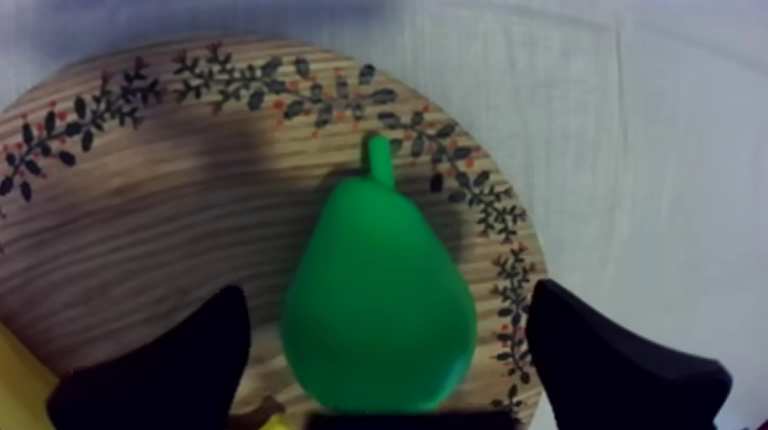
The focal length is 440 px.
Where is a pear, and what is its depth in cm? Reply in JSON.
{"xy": [380, 318], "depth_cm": 13.7}
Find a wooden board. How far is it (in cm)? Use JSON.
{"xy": [180, 146], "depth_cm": 15.2}
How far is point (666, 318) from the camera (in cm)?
27.4
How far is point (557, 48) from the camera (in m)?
0.203
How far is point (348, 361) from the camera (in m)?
0.139
